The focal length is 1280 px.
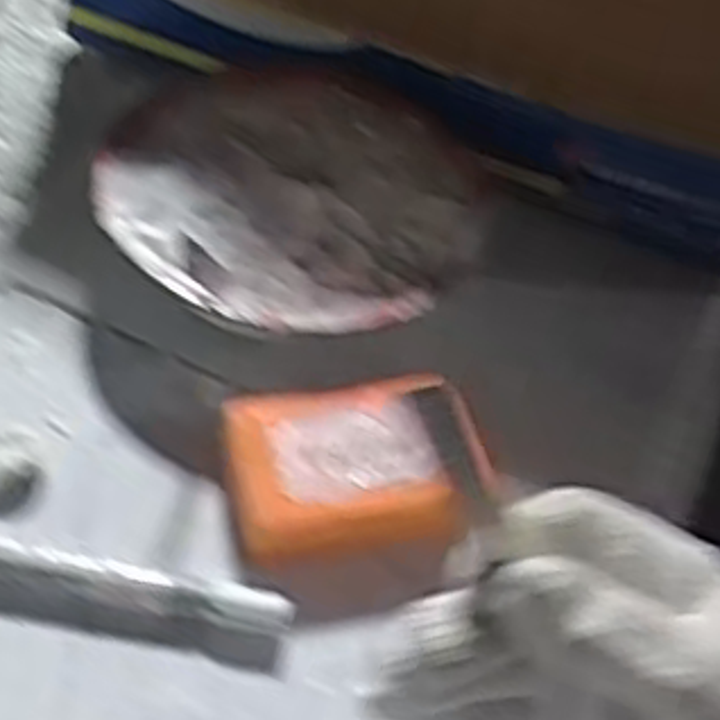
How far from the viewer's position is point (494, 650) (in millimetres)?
356

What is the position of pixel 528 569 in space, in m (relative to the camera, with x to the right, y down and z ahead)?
(0.046, 0.057, 0.354)

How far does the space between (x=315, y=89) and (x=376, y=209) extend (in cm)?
7.5

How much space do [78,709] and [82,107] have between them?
0.344 m

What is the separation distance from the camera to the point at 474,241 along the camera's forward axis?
56.6cm

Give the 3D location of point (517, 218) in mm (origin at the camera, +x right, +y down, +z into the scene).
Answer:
(73, -66, 601)

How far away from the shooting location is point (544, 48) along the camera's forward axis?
0.588 meters

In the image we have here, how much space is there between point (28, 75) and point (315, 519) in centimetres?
34.1

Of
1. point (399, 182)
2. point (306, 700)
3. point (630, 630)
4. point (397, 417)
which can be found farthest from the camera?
point (399, 182)

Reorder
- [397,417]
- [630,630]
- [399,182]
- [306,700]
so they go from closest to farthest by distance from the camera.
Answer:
1. [630,630]
2. [306,700]
3. [397,417]
4. [399,182]

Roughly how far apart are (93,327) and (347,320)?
0.394 ft

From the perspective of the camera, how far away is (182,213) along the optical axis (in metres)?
0.534

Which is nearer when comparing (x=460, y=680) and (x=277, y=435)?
(x=460, y=680)

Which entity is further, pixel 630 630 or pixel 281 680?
pixel 281 680

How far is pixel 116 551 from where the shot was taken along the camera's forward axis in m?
0.476

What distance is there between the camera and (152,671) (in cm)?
44.7

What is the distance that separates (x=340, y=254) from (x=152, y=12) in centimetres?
19.9

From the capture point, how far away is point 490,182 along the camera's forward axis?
0.618m

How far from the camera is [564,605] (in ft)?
1.152

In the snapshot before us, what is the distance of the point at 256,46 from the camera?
64.0cm

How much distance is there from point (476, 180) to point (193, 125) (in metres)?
0.137

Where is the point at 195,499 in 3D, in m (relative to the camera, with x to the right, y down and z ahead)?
(-0.064, 0.054, 0.496)

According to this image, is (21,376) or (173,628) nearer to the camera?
(173,628)
